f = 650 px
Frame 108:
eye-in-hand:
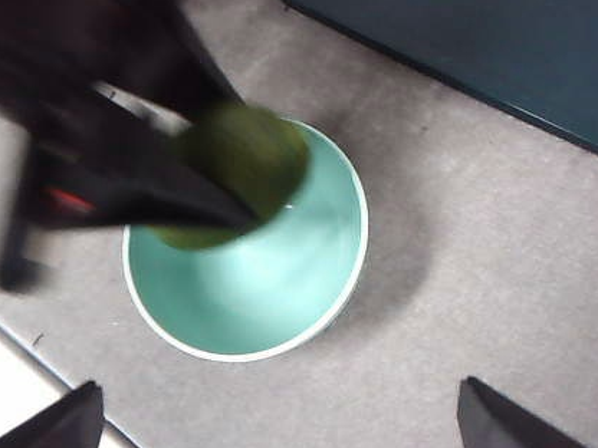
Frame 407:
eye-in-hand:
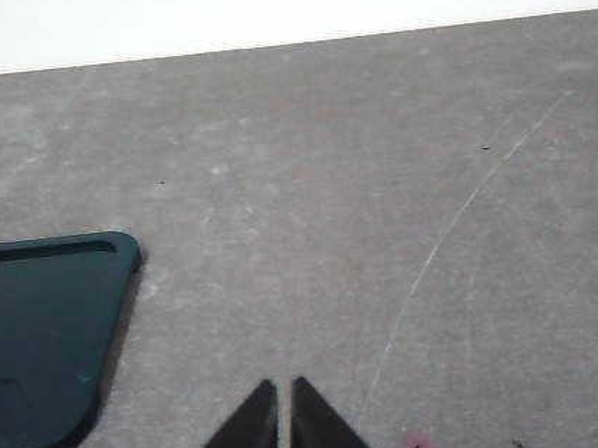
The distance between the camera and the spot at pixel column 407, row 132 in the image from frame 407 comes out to 18.9 in.
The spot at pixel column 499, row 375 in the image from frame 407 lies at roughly 10.8 in from the camera.
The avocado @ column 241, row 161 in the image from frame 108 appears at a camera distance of 9.1 in.
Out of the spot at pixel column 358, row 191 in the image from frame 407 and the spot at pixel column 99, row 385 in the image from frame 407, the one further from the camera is the spot at pixel column 358, row 191 in the image from frame 407.
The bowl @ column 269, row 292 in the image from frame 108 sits 13.4 in from the camera.
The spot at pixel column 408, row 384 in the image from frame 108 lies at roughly 12.3 in from the camera.
